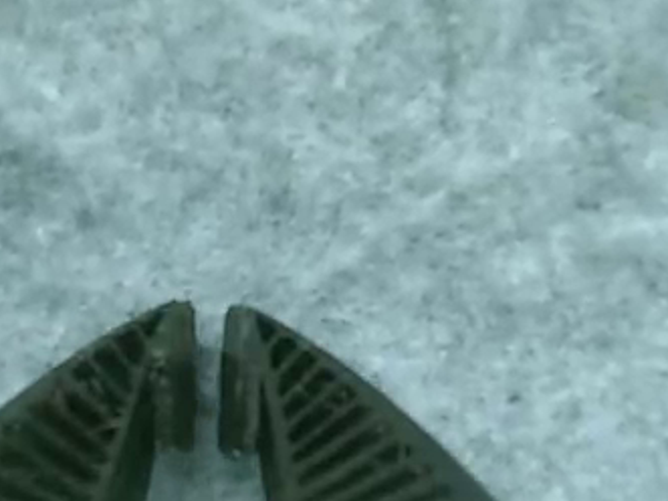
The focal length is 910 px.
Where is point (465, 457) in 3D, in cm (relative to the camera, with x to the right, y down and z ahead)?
(1.8, 2.8, 12.9)

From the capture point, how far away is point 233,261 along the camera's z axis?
0.399 ft

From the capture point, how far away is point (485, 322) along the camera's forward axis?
12.7 cm

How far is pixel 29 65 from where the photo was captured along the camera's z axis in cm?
11.4

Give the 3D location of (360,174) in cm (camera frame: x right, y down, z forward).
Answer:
(0.4, -1.0, 12.3)

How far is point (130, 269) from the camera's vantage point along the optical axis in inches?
4.71

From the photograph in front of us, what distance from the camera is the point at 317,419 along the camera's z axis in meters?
0.104

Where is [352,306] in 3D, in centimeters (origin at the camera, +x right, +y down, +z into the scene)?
(0.2, 0.7, 12.5)

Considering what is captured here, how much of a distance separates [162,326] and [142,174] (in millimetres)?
22

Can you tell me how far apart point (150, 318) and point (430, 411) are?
4.0 cm

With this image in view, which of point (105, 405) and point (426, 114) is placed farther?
point (426, 114)

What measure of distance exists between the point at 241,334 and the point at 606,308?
5.1 centimetres

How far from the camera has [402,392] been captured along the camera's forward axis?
0.416 feet

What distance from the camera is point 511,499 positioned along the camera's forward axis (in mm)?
130

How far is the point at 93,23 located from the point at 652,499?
0.099m

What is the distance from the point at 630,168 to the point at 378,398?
0.050 m

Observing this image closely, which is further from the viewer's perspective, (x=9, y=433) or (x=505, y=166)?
(x=505, y=166)

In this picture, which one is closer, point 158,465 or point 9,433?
point 9,433

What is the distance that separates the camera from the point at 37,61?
11.4cm

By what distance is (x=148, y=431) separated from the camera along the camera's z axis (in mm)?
107
